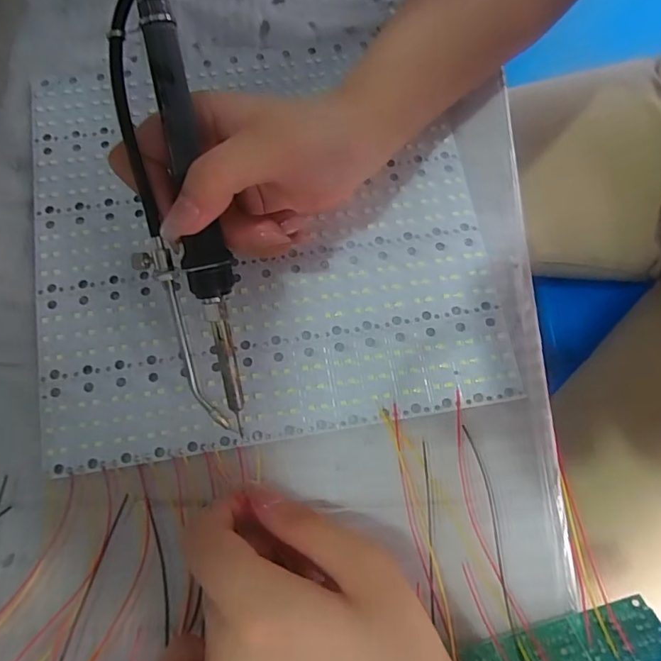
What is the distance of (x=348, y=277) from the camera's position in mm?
267

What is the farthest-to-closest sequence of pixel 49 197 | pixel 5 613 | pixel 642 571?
pixel 642 571 → pixel 49 197 → pixel 5 613

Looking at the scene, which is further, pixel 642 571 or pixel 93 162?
pixel 642 571

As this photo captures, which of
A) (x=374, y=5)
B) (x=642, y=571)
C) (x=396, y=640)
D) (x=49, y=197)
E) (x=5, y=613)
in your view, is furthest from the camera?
(x=642, y=571)

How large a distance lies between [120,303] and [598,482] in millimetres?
374

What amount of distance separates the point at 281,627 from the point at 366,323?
0.14m

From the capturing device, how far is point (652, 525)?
39.5cm

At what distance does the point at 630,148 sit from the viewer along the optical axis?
429 millimetres

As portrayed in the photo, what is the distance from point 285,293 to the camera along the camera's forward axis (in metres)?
0.26

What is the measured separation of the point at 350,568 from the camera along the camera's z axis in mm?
193

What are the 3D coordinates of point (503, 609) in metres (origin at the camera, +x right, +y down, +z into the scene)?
(0.078, 0.126, 0.231)

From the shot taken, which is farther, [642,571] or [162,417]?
[642,571]

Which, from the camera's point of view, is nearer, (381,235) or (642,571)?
(381,235)

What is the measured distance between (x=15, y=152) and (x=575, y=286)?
528 millimetres

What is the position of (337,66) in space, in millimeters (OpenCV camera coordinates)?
(4, -161, 295)

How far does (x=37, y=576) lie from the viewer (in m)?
0.23

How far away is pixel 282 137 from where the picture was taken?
20.0 cm

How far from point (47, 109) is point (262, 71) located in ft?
0.42

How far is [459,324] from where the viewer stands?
264 millimetres

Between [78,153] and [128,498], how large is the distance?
19.0 centimetres

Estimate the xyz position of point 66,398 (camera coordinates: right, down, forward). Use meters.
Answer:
(-0.132, 0.034, 0.243)

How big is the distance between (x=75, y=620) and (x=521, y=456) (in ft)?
0.74

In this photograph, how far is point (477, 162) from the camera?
0.29m
